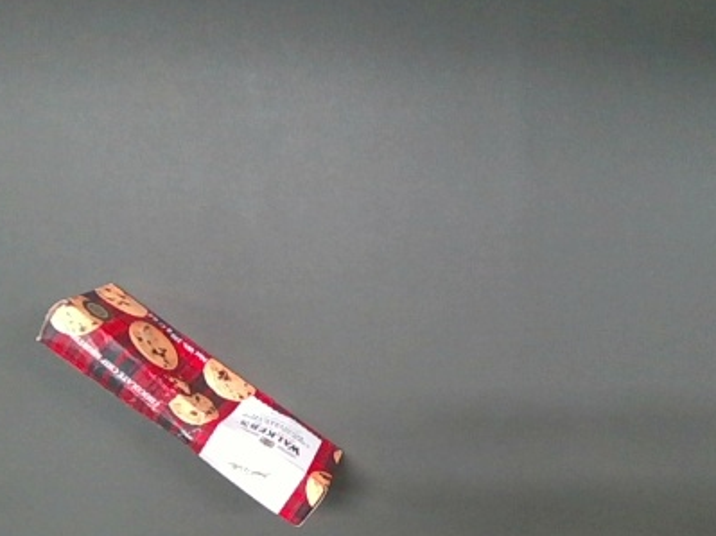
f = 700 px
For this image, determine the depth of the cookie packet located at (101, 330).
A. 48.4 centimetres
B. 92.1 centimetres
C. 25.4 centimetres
A

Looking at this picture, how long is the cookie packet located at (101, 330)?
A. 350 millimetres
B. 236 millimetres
B

